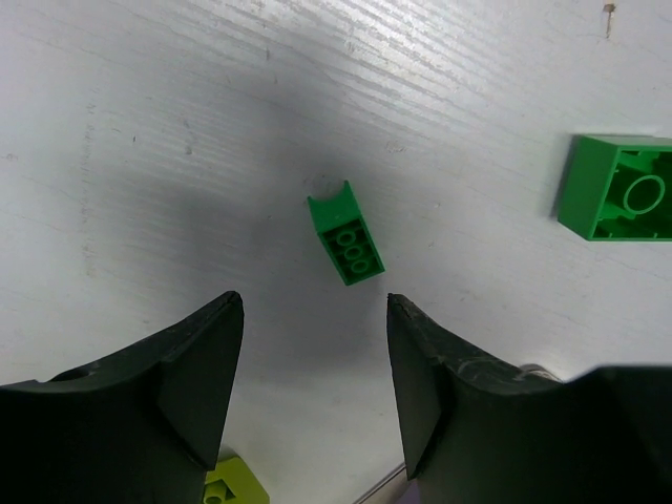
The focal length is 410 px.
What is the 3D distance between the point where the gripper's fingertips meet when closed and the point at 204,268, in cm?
4.5

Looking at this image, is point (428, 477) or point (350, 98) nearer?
point (428, 477)

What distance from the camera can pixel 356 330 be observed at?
0.572 ft

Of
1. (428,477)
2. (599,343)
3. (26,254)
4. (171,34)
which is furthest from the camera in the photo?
(599,343)

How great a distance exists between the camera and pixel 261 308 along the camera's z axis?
0.17m

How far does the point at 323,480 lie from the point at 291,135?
0.578ft

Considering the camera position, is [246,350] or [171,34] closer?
[171,34]

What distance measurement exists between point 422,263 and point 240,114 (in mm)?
86

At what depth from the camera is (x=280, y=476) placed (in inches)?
8.33

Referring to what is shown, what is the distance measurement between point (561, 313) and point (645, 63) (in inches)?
3.86

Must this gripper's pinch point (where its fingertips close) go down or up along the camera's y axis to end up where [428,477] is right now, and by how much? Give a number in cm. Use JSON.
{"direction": "down", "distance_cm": 3.0}

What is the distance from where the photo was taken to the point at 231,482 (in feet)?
0.62

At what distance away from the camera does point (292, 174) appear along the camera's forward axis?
14.4 cm

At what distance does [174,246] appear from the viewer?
0.15m

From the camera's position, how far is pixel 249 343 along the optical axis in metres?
0.17

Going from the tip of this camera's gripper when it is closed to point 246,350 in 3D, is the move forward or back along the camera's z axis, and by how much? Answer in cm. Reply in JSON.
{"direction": "forward", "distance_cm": 2.6}

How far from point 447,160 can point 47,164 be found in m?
0.14

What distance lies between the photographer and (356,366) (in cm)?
18.3

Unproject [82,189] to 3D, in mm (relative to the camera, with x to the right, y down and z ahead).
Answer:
(-85, -23, 142)

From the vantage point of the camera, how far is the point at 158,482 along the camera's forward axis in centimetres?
7.9

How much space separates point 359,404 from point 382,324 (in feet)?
0.15

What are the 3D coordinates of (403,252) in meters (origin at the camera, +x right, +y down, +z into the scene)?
(0.029, -0.001, 0.160)

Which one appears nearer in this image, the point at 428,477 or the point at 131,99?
the point at 428,477

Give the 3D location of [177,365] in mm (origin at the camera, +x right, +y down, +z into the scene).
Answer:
(-32, 23, 87)

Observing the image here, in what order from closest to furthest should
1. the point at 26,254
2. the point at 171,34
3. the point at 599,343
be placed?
the point at 171,34, the point at 26,254, the point at 599,343

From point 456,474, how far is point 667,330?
0.571 ft

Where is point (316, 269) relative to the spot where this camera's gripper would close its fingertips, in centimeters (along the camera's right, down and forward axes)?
(0.1, -1.2, 1.1)
